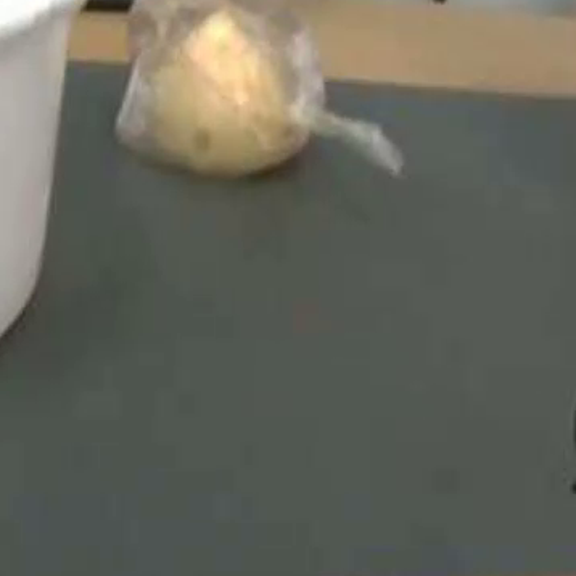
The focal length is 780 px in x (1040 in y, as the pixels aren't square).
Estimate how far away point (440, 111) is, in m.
0.534
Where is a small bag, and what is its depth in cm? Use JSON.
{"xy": [224, 100], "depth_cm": 39.3}
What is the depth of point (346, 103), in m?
0.529
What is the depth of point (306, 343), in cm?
31.1
